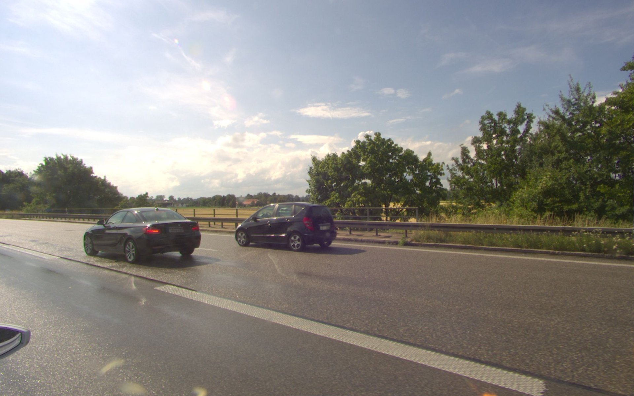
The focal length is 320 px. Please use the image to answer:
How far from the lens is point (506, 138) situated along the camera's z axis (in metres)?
18.8

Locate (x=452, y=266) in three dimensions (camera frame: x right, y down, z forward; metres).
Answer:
(3.20, 1.44, 7.70)

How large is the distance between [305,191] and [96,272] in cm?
1791

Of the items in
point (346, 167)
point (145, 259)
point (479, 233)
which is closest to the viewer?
point (145, 259)

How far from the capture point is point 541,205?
1372 centimetres

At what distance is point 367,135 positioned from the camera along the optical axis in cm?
2241

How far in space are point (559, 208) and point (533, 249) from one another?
4.75 metres

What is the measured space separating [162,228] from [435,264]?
6.96 m

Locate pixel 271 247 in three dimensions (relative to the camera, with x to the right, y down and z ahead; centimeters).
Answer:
(-165, 148, 1164)

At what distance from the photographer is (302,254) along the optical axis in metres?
9.81

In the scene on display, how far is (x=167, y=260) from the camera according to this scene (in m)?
8.90

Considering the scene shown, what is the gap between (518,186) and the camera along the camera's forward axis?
49.7 feet

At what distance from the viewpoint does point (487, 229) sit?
1128 cm

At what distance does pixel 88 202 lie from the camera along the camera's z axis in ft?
158

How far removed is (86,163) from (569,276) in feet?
199

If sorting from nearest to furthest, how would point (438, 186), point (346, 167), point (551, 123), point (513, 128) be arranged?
1. point (551, 123)
2. point (513, 128)
3. point (346, 167)
4. point (438, 186)

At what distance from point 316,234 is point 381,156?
549 inches

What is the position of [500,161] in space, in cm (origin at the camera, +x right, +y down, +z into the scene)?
(958, -216, 1697)

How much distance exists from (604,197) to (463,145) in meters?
6.85

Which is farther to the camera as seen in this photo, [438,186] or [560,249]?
[438,186]

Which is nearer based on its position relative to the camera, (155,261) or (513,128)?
(155,261)

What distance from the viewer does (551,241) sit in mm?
9961

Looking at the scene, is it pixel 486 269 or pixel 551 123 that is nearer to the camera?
pixel 486 269
